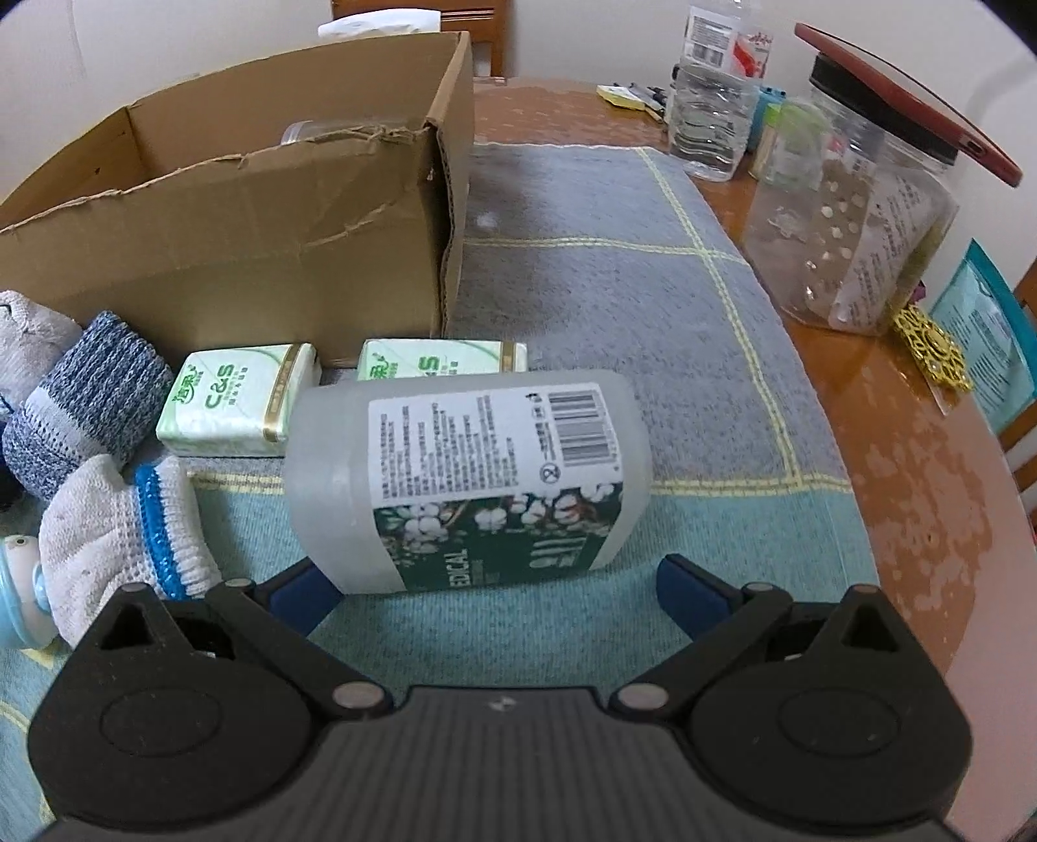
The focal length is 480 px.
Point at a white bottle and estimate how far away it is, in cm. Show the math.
Pixel: (426, 484)
Opposite edges: (286, 491), (651, 471)
Size in the image = √((651 − 286)² + (491 − 471)²) = 366 px
Actual size ≈ 8.1 cm
Depth = focal length × actual size / size in the image = 480 × 8.1 / 366 = 10.6 cm
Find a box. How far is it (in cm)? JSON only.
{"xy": [178, 217], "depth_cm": 12.1}
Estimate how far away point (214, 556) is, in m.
0.149
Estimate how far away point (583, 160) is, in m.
0.320
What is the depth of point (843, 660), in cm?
5.4
